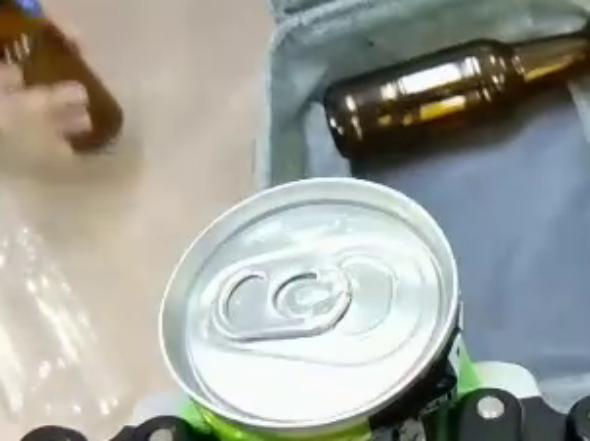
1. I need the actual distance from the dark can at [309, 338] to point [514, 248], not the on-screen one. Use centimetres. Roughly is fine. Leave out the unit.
31
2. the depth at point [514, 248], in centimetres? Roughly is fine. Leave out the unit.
40
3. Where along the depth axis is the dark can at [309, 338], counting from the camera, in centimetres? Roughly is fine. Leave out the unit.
11
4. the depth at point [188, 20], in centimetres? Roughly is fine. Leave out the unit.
60
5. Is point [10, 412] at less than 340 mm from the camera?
Nope.
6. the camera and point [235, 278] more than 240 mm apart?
Nope.
